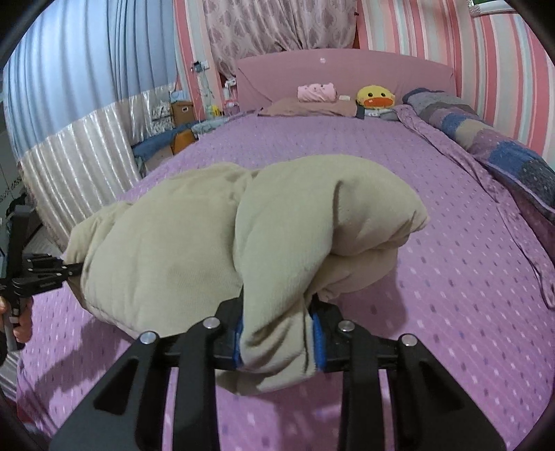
Given the point at (264, 292) and the point at (126, 81), the farther one from the lens is the point at (126, 81).
The depth at the point at (141, 312) is 11.1 cm.
The estimated distance from the point at (126, 81) to the point at (233, 315) is 211.8 cm.
The point at (281, 90) lies at roughly 145.7 cm from the camera.
